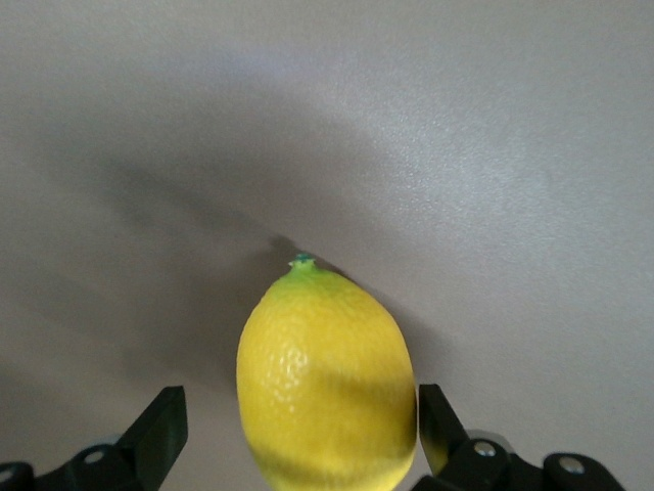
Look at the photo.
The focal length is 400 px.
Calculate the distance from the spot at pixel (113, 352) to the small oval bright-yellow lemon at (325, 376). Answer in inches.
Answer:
approximately 4.1 in
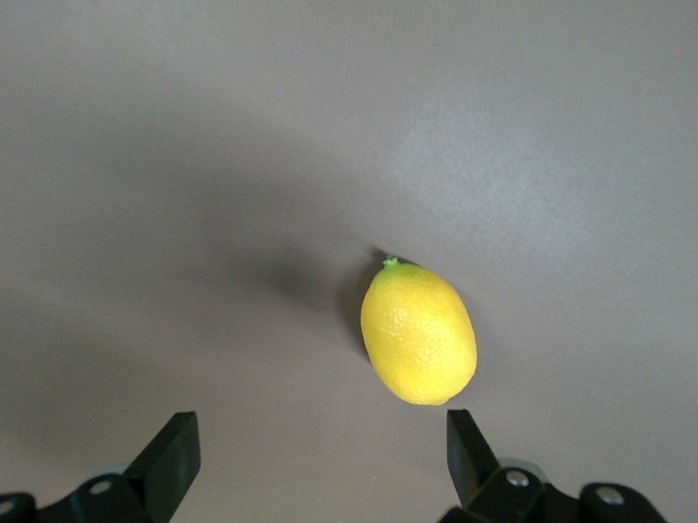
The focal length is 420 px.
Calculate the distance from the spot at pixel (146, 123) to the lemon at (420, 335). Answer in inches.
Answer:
approximately 8.3 in
